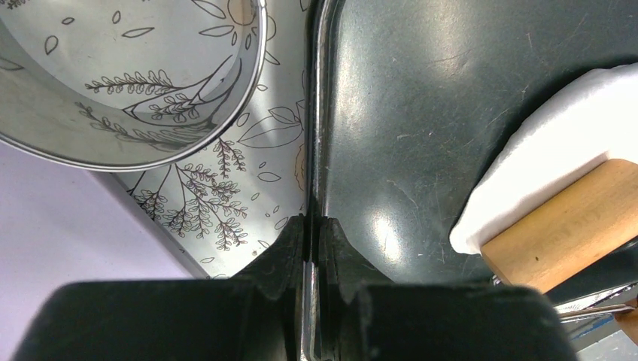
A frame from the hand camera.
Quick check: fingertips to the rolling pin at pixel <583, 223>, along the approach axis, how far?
around 1.8 centimeters

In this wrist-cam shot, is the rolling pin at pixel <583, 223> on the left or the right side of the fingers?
right

